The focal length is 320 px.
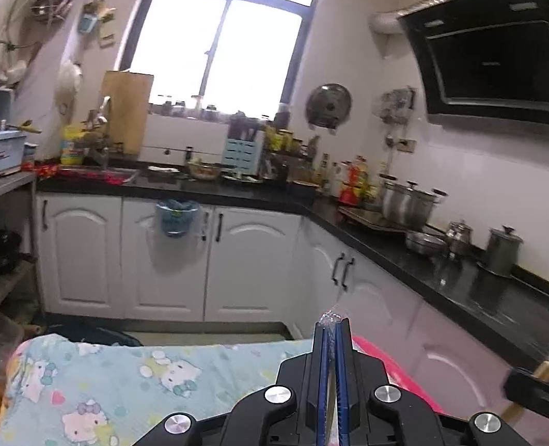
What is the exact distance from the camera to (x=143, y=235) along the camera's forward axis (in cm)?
129.9

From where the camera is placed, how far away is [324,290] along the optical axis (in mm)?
1247

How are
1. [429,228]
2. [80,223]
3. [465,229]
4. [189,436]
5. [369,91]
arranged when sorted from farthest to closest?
[369,91], [429,228], [80,223], [465,229], [189,436]

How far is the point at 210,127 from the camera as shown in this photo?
1.801 metres

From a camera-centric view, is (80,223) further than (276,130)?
No

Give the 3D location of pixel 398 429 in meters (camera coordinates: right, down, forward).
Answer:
(0.027, 0.048, 0.058)

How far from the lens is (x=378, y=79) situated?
1.964 metres

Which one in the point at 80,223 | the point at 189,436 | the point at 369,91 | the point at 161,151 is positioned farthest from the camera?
the point at 369,91

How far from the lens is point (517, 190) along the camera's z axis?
97.7cm

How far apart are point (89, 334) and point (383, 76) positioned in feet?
7.534

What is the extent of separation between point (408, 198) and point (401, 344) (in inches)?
23.99

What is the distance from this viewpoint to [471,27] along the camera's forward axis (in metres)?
0.894

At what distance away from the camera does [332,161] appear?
199.8cm

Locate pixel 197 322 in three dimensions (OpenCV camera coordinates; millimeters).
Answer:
(-397, 482, 1500)

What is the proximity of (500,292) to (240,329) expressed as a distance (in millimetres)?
1236

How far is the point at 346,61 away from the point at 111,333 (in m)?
2.092

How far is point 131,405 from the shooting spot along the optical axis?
41.1cm

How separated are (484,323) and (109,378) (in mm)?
730

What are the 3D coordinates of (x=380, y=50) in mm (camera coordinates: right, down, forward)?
(687, -1236, 1920)

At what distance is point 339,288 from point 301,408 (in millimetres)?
1110

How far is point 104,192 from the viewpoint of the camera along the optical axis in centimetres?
120.2

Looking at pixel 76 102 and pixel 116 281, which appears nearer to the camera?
pixel 116 281

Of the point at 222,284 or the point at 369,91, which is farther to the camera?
the point at 369,91
